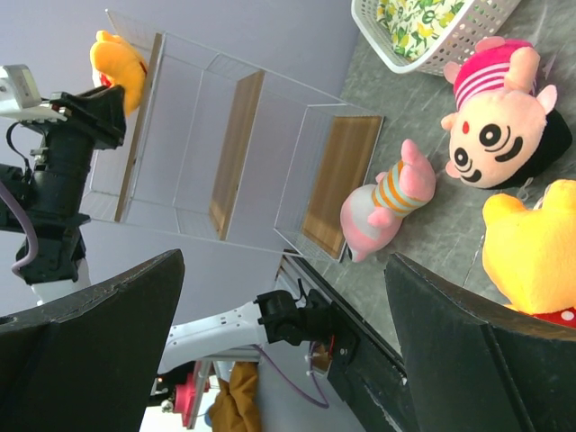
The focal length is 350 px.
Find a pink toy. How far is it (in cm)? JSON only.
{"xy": [502, 143], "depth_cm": 34.2}
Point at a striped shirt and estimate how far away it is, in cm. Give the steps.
Location: (389, 195)
Edge pixels: (384, 176), (407, 214)
Apparent span = sqrt((407 - 384)^2 + (214 - 176)^2) = 44 px
Real span ≈ 6.4 cm
Distance from the camera = focal length * real span / apparent span = 350 * 6.4 / 44 = 50.9 cm
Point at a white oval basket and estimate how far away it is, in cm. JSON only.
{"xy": [479, 20], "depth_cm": 43.9}
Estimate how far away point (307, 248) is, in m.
0.856
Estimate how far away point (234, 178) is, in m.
0.603
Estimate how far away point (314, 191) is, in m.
0.851
